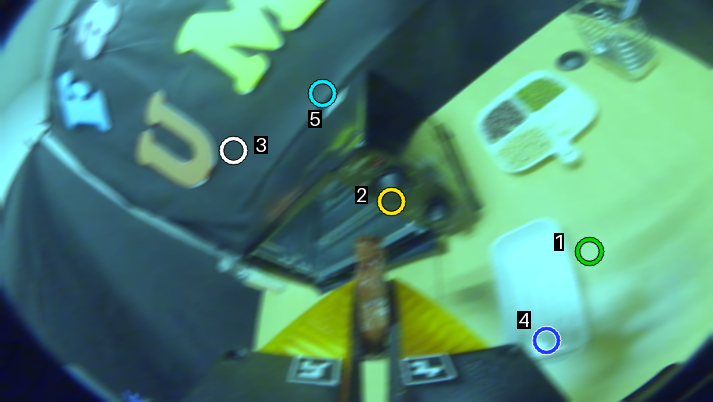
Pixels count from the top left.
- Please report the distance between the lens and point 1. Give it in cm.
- approximately 18.5 centimetres
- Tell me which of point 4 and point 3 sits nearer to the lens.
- point 4
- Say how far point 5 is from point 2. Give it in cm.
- approximately 43.3 centimetres
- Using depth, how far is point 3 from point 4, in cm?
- approximately 79.1 centimetres
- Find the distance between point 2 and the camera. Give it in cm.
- approximately 26.8 centimetres
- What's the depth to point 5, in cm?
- approximately 57.5 centimetres
